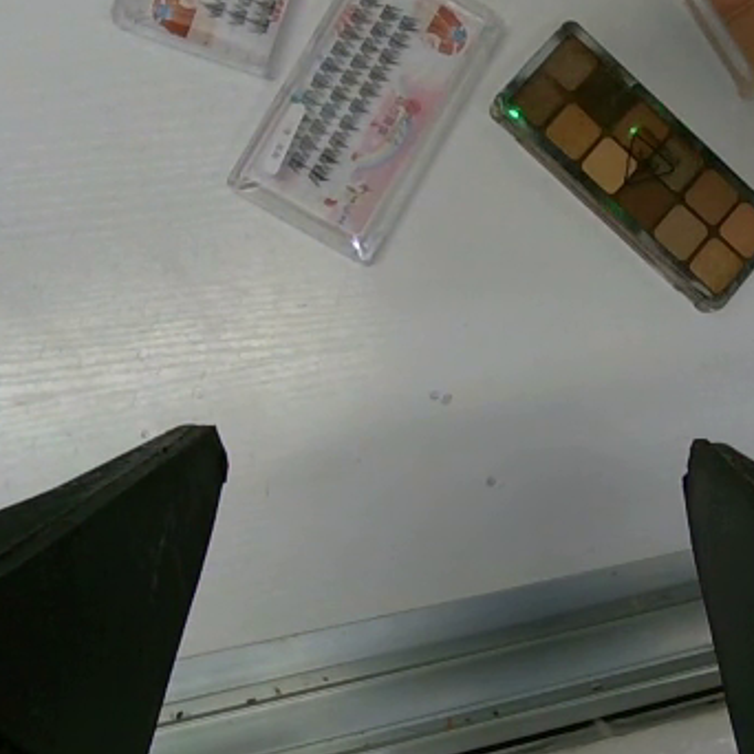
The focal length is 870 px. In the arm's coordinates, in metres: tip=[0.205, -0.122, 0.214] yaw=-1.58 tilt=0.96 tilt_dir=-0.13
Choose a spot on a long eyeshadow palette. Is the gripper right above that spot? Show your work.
Long eyeshadow palette: at (638, 164)
Where the gripper would land: (384, 432)
Gap right in the picture: about 0.105 m
Gap up in the picture: about 0.115 m
Picture right, in the arm's axes = (cos(yaw), sin(yaw)) = (cos(-1.58), sin(-1.58)) = (-0.009, -1.000)
Picture up, in the arm's axes = (-sin(yaw), cos(yaw)) = (1.000, -0.009)
Move = gap right * picture right + gap up * picture up = 0.105 * (-0.009, -1.000) + 0.115 * (1.000, -0.009) = (0.114, -0.106) m
Target = tip + move = (0.205, -0.122) + (0.114, -0.106) = (0.319, -0.228) m
Length of the move = sqrt(0.114^2 + (-0.106)^2) = 0.156 m
Lined up (within 0.02 m)? 0.156 >= 0.02, so no
